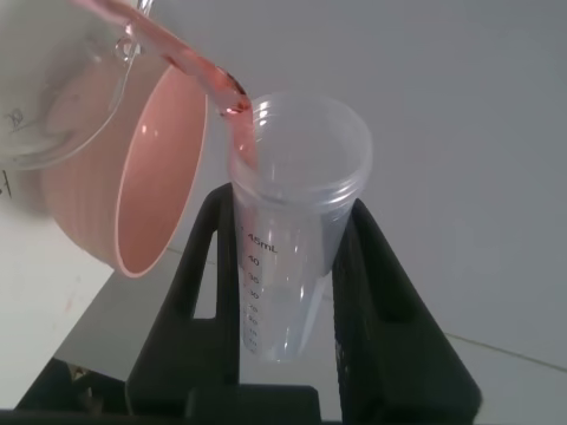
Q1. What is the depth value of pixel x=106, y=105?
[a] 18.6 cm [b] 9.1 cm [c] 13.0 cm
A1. [a]

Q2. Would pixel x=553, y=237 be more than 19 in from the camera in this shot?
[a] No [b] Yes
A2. [a]

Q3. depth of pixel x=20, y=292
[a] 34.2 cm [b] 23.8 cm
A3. [b]

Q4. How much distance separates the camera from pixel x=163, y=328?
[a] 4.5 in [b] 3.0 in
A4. [b]

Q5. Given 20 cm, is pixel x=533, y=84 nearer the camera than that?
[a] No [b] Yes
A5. [a]

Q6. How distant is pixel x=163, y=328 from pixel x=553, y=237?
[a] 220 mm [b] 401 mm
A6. [b]

